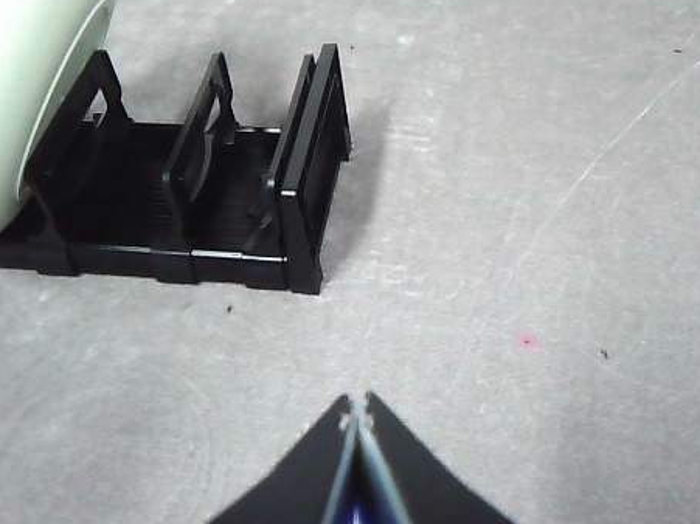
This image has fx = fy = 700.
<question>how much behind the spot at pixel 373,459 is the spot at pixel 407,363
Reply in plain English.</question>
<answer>Subtracting the depth of the spot at pixel 373,459 from that of the spot at pixel 407,363 gives 24.8 cm.</answer>
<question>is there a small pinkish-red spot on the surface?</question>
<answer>yes, there's a small pinkish-red spot on the grey surface.</answer>
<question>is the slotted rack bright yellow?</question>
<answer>no, the slotted rack is black.</answer>
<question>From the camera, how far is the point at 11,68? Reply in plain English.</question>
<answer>The point at 11,68 lies at roughly 28.9 cm from the camera.</answer>
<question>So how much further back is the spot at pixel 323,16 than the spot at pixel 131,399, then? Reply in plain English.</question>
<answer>From the viewpoint, the spot at pixel 323,16 is farther than the spot at pixel 131,399 by approximately 19.6 cm.</answer>
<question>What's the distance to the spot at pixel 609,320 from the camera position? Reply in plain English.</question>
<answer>The distance between the lens and the spot at pixel 609,320 is 35.3 cm.</answer>
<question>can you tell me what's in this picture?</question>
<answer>a black rack with upright dividers sits on a scuffed grey surface beside part of a pale green rounded object, with the gripper's tips poking in at the bottom.</answer>
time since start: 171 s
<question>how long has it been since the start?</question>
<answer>it's been 171 seconds since the start.</answer>
